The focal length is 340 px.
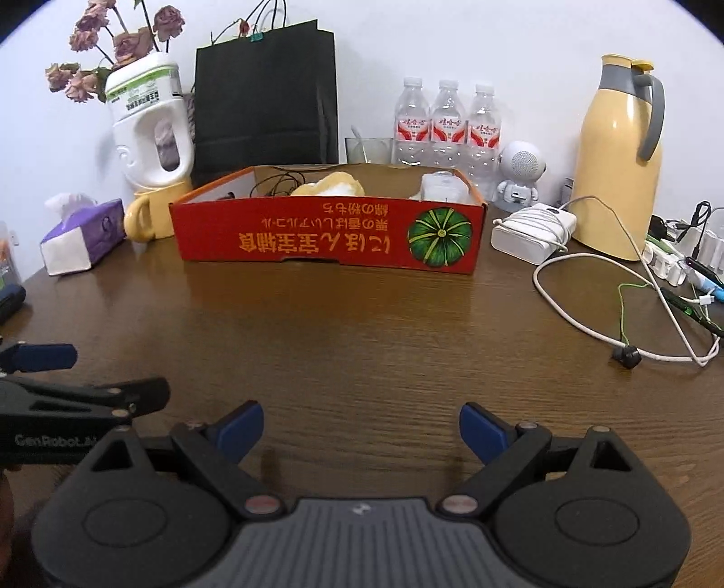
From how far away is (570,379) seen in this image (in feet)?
0.642

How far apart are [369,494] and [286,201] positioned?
0.256 metres

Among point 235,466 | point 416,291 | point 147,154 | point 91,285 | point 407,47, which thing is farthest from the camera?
point 407,47

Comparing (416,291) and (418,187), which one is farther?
(418,187)

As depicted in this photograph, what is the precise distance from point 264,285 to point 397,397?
17.2 centimetres

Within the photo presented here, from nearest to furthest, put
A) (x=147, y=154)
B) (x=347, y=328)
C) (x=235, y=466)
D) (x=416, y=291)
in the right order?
1. (x=235, y=466)
2. (x=347, y=328)
3. (x=416, y=291)
4. (x=147, y=154)

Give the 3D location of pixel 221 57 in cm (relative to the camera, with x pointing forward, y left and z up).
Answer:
(41.4, 25.3, 47.7)

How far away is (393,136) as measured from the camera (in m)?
0.563

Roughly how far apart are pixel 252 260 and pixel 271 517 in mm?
322

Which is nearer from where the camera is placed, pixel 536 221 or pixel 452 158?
pixel 536 221

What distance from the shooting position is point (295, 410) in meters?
0.181

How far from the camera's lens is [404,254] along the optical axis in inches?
12.26

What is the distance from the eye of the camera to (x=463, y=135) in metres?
0.494

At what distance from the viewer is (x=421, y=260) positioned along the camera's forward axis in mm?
312

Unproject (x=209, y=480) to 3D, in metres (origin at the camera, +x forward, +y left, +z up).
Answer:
(0.061, 0.033, -0.033)

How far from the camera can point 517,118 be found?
0.490m

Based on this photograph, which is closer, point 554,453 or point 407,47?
point 554,453

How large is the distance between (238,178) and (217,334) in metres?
0.319

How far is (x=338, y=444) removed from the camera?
6.42 inches

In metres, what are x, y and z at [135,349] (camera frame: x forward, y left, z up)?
(0.220, 0.180, -0.019)

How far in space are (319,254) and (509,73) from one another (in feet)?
1.679

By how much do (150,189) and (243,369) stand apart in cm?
37.7

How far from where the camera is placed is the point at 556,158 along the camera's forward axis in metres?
0.516
